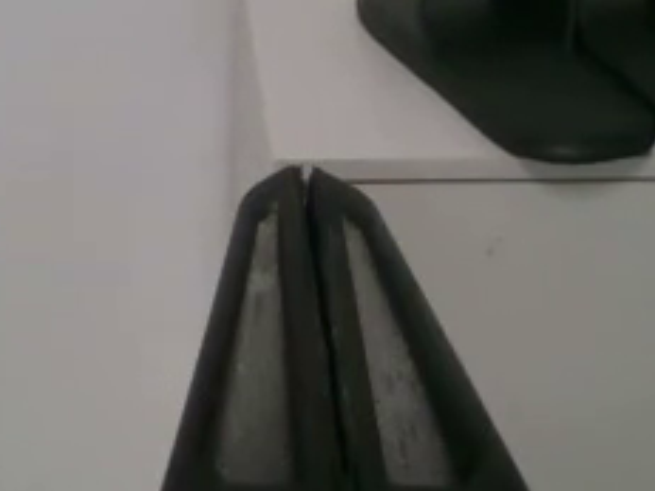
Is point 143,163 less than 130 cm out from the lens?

Yes.

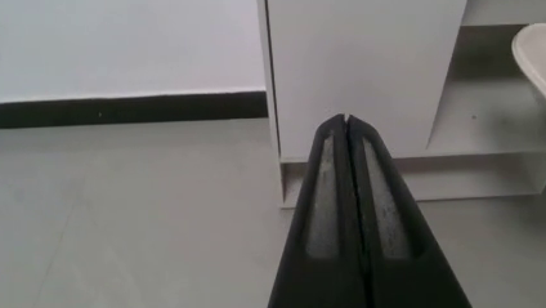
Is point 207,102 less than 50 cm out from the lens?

No.

